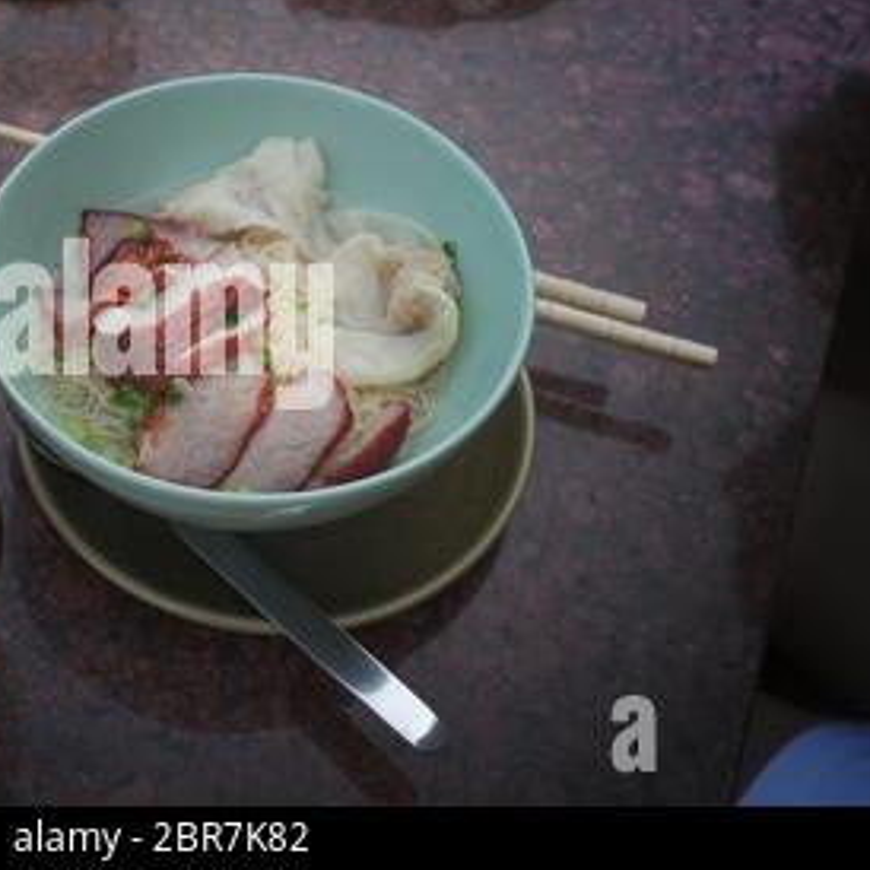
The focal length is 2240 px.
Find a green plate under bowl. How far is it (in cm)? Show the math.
Location: (312, 557)
Endpoints: (84, 557), (509, 512)
Apparent size = √((509 - 84)² + (557 - 512)²) = 427 px
True size ≈ 12.8 cm
Depth = focal length × true size / apparent size = 2240 × 12.8 / 427 = 67.1 cm
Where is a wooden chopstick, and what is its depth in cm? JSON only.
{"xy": [550, 293], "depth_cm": 70.4}
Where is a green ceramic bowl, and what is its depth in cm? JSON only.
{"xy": [357, 179], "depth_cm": 73.1}
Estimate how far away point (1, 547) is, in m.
0.682
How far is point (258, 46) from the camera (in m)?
0.821
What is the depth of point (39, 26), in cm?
82.3
